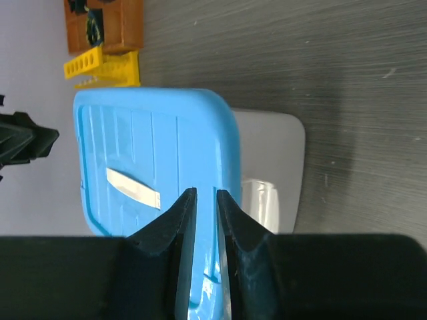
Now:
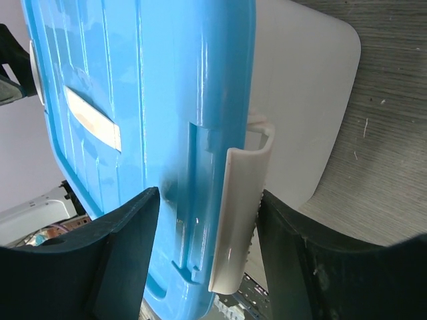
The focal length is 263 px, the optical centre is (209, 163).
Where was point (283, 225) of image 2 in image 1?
on the gripper
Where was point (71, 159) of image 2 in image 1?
[108, 224]
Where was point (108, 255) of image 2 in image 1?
on the gripper
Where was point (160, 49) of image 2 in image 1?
[202, 152]
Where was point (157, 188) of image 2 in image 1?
moved
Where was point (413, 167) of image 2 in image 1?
[360, 204]
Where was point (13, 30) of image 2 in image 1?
[38, 122]
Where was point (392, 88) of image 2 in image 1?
[336, 154]
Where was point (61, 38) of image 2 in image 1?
[114, 138]
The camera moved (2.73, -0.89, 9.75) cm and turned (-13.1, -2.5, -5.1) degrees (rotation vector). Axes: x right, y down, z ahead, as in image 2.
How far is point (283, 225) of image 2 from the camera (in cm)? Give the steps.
Match in image 1: it moves with the camera, so can't triangulate
Estimated depth: about 9.2 cm
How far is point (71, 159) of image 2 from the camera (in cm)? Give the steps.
Match in image 1: (108, 224)
Lens distortion: small
With the camera's turn undone = (108, 224) rotated by (13.1, 2.5, 5.1) degrees = (121, 154)
Disparity in x = 121 - 71 = 50 px
Pixels from centre = 121 - 209 = -88 px
Depth = (focal length * move right - pixels from centre * move ahead) / disparity = (263 * 2.73 - (-88) * 9.75) / 50 = (717.99 - (-858)) / 50 = 1575.99 / 50 = 31.5 cm
